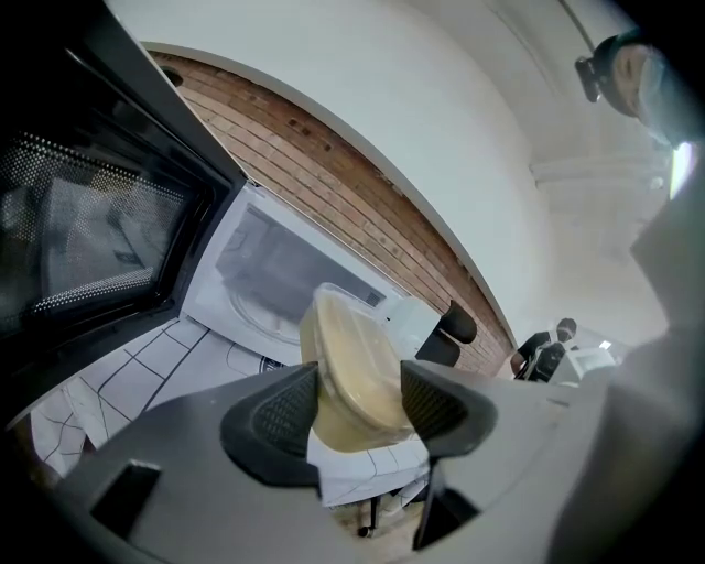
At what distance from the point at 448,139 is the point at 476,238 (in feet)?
1.789

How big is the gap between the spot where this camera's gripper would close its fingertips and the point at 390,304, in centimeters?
21.2

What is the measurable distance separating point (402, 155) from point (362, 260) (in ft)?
1.919

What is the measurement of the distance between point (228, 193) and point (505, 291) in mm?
1600

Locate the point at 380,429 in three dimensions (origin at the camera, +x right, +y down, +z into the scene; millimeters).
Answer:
(18, 103, 92)

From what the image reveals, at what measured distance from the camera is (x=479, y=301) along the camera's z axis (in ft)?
3.720

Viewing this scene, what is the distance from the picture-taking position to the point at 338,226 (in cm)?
69.3

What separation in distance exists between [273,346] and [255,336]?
3.6 cm

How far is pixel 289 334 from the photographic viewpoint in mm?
299

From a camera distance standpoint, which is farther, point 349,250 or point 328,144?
point 328,144

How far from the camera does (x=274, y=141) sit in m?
0.528

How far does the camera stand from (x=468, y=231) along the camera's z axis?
76.3 centimetres

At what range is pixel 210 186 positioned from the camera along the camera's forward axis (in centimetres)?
13.3

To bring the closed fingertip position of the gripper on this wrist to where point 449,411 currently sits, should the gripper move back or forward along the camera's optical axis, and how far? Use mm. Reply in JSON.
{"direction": "back", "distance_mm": 47}

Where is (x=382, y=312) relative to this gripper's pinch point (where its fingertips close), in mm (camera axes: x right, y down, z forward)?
(46, 6, 202)

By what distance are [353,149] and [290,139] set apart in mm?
276

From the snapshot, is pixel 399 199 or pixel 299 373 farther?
pixel 399 199

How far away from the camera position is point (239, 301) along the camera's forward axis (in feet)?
0.946

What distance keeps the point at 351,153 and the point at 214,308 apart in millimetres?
771

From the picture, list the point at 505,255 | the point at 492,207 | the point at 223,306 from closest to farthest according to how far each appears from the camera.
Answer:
the point at 223,306, the point at 492,207, the point at 505,255

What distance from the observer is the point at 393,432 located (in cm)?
9.3

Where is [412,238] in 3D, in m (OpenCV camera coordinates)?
(0.300, -0.222, 0.818)

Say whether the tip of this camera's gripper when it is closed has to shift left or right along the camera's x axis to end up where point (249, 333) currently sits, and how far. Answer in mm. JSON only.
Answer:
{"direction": "left", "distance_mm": 183}

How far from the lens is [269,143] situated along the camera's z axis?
524mm

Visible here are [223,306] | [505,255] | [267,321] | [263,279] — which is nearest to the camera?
[223,306]

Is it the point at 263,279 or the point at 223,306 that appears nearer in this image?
the point at 223,306

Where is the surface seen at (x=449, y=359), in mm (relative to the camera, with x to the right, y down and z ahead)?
(599, 492, 903)
